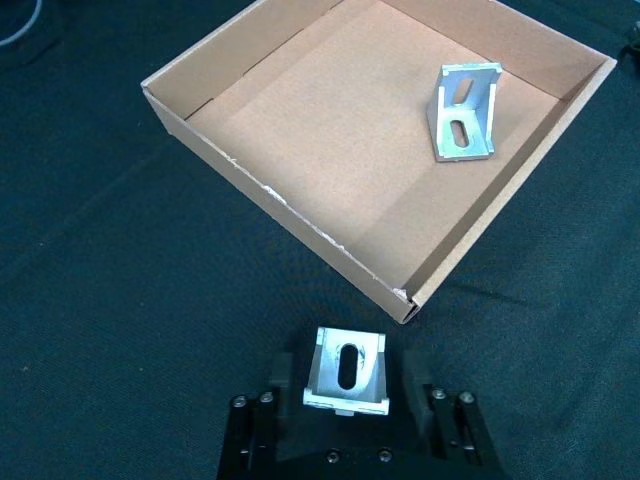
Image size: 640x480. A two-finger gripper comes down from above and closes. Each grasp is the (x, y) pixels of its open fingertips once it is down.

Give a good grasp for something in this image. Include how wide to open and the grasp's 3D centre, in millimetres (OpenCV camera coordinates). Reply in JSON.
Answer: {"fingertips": [[418, 114], [500, 117]], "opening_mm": 51, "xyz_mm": [89, -79, 248]}

